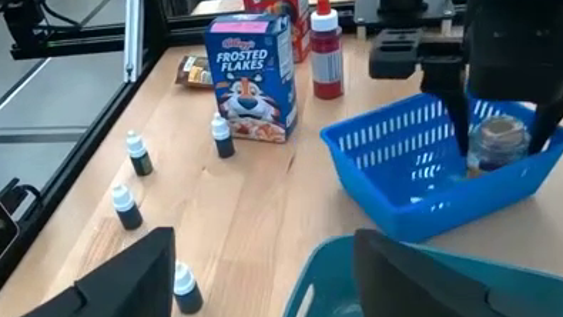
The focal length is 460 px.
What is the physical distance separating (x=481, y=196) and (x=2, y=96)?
2.884m

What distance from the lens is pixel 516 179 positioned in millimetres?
361

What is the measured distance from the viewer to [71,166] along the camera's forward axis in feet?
1.617

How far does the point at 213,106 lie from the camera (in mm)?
561

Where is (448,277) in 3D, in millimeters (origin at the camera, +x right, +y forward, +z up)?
(28, 82, -20)

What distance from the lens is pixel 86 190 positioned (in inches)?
18.30

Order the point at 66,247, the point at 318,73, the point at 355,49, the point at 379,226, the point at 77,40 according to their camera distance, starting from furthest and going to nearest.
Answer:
the point at 77,40
the point at 355,49
the point at 318,73
the point at 66,247
the point at 379,226

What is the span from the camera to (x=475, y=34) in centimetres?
28.4

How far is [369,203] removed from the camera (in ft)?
1.205

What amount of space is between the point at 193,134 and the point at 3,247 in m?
0.226

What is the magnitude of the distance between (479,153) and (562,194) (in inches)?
2.94

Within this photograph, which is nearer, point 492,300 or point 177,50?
point 492,300

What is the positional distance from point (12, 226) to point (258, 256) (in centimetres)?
22.8

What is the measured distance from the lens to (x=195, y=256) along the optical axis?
37.8 cm

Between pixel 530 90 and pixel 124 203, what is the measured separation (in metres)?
0.308

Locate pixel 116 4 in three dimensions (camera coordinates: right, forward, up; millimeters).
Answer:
(-1181, 3209, 1093)

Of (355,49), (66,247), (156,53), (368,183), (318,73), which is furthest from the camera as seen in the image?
(156,53)

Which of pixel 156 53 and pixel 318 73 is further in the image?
pixel 156 53

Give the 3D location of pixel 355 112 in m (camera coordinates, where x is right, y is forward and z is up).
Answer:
(0.078, 0.516, 0.050)

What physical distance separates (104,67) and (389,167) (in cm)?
260.5

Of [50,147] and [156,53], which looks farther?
[50,147]

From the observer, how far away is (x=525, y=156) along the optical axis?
36.7 centimetres

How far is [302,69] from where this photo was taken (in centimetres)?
60.8
